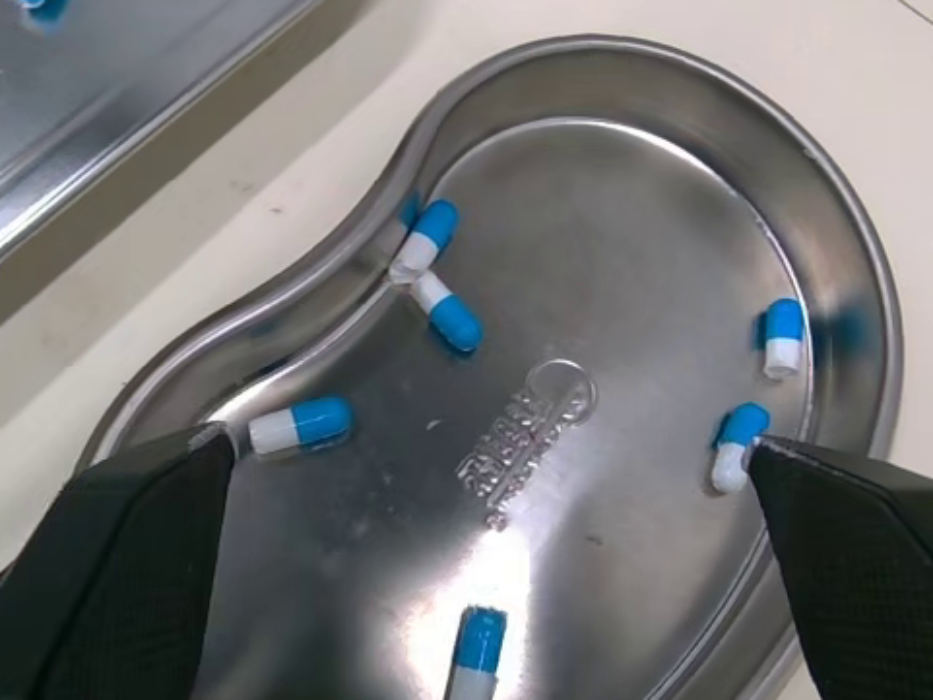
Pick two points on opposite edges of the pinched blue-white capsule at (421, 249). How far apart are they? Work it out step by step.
Actual size ~ 2.2 cm
Opposite edges: (398, 284), (452, 203)
Size in pixels = sqrt((452 - 398)**2 + (284 - 203)**2) = 97 px
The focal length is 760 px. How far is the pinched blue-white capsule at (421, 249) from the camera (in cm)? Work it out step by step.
Depth = focal length * actual size / size in pixels = 760 * 2.2 / 97 = 17.2 cm
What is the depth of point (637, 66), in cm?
16.9
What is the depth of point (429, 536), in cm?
15.5
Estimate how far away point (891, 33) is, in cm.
22.3
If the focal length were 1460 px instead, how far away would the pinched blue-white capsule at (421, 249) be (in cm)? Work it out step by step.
Depth = focal length * actual size / size in pixels = 1460 * 2.2 / 97 = 33.1 cm
